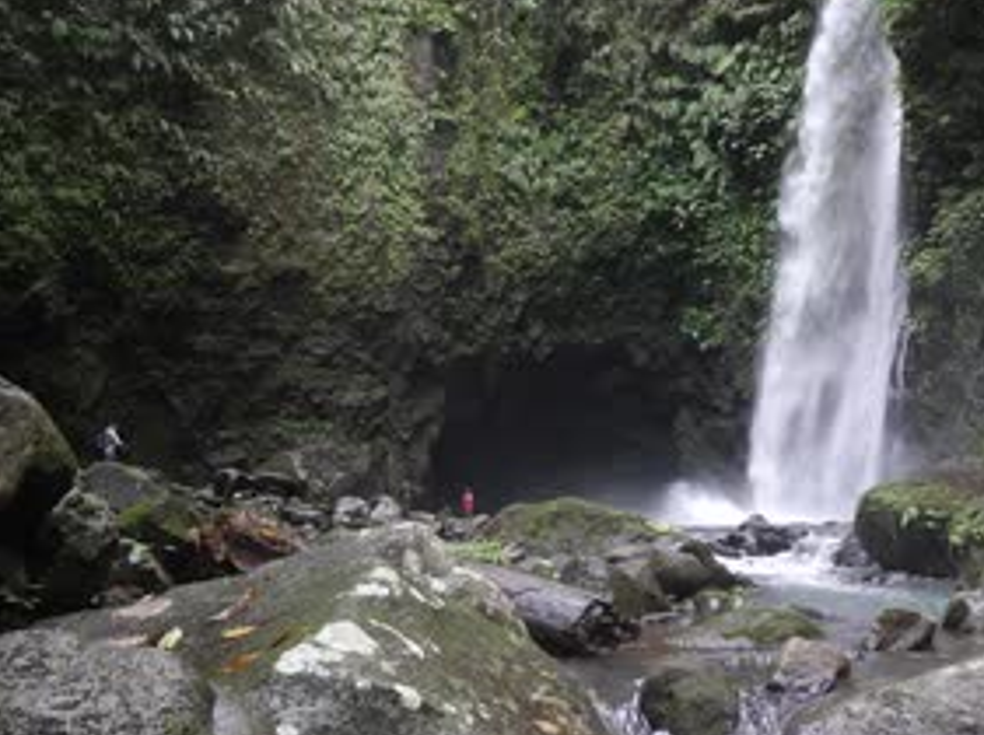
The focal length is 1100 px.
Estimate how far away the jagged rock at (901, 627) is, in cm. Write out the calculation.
Opposite edges: (871, 630), (937, 629)
Actual size ≈ 35.0 cm
Size in pixels = √((937 - 871)² + (630 - 629)²) = 66 px
Distance = focal length · actual size / size in pixels = 1100 · 35.0 / 66 = 583.3 cm
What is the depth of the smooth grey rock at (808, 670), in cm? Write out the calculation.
Opposite edges: (768, 671), (853, 671)
Actual size ≈ 38.2 cm
Size in pixels = 853 - 768 = 85 px
Distance = focal length · actual size / size in pixels = 1100 · 38.2 / 85 = 494.4 cm
